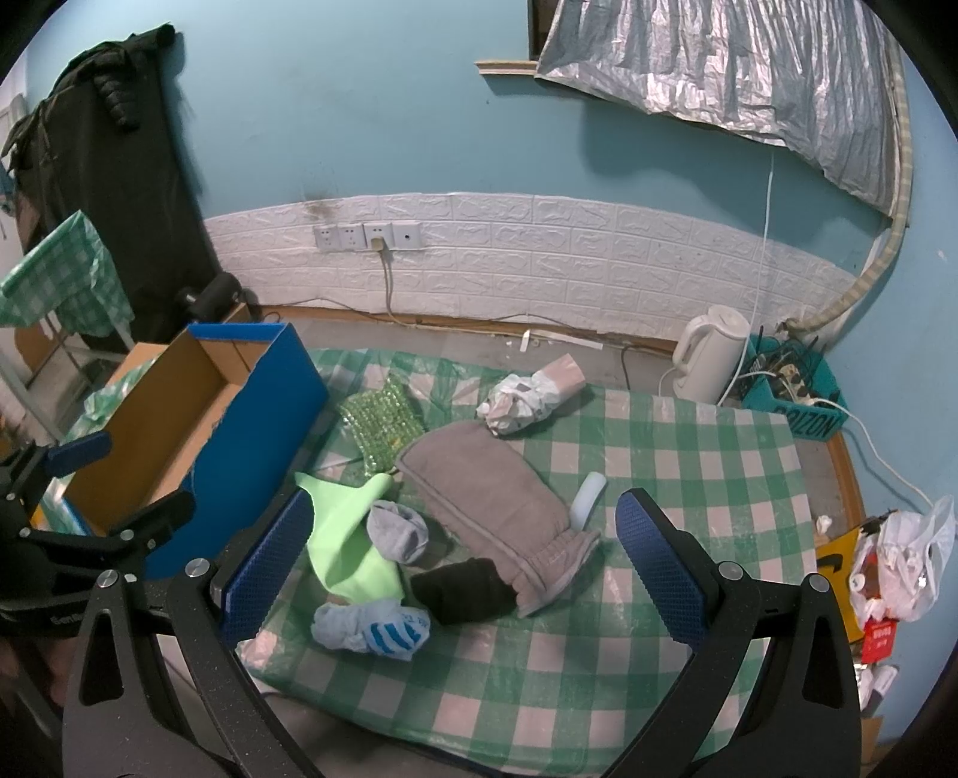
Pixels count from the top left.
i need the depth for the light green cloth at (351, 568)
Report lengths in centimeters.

29.2

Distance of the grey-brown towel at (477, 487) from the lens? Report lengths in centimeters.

31.4

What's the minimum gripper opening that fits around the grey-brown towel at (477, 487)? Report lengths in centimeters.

8.8

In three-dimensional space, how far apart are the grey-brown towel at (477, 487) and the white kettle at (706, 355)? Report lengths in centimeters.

71.0

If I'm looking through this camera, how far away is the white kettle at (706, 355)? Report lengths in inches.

28.6

